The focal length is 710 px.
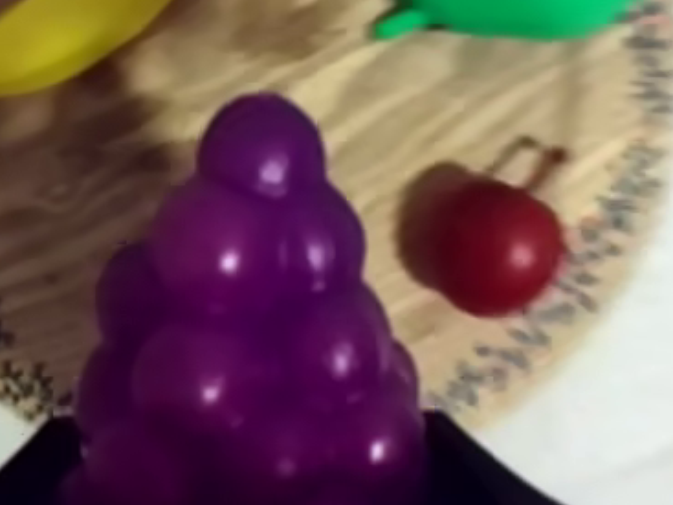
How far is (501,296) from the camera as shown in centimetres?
24.7

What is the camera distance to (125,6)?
0.655ft

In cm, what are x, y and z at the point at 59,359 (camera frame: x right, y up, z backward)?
(-10.4, -4.1, -25.2)

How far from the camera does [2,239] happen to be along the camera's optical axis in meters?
0.236

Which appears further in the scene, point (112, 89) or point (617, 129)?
point (617, 129)

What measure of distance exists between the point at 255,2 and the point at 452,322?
145 millimetres

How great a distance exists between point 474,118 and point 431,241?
2.02 inches

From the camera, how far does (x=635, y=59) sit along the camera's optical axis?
0.275 metres

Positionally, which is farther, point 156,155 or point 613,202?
point 613,202

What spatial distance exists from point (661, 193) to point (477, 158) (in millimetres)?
94

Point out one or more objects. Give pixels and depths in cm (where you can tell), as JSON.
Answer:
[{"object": "banana", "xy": [85, 0], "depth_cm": 19.7}, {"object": "grapes", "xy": [246, 366]}, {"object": "board", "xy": [37, 164], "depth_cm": 23.5}]

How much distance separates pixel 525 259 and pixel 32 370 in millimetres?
186

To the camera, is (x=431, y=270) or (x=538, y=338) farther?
(x=538, y=338)

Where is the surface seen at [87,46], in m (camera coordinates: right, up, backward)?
(-0.075, 0.064, -0.201)

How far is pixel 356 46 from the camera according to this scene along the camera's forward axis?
9.86 inches

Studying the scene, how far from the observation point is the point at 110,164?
242 mm

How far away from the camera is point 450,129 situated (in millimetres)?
267

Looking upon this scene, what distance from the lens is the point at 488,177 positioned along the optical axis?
27.5 centimetres
